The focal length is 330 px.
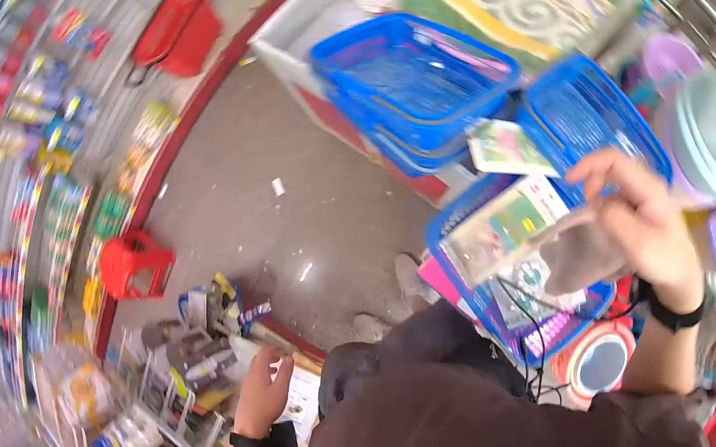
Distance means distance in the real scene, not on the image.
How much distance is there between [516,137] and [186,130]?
1744 millimetres

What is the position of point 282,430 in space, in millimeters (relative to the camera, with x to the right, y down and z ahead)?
(-366, 913, 1243)

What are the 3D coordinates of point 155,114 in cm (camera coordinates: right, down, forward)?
(-109.3, -58.8, 144.6)

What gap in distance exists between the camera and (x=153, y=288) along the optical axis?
1671 mm

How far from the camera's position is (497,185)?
637 millimetres

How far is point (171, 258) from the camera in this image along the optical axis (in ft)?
5.480

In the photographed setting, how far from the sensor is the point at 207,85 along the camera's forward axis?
5.326 feet

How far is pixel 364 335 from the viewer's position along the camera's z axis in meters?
1.457

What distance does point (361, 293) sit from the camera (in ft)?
4.925

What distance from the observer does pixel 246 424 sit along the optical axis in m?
0.373

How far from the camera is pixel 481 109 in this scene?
0.556 m

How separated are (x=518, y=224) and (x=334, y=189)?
1.104 metres

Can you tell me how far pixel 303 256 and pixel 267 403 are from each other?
1.180 m

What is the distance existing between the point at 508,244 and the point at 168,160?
1.803 metres

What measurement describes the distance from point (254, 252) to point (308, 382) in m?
0.710

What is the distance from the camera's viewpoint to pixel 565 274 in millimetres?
321

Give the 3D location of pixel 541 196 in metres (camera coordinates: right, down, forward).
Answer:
(0.333, -0.054, 0.536)
